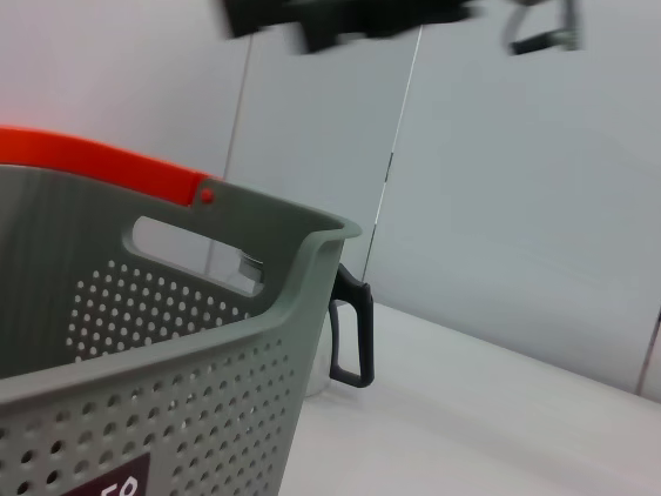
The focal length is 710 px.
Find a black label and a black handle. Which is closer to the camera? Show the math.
Black label: pixel (136, 477), depth ≈ 26.2 cm
Black handle: pixel (350, 290), depth ≈ 61.5 cm
Depths: 26.2 < 61.5
Closer to the camera: black label
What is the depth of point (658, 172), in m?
0.861
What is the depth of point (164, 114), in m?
0.578
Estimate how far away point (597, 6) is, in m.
0.882
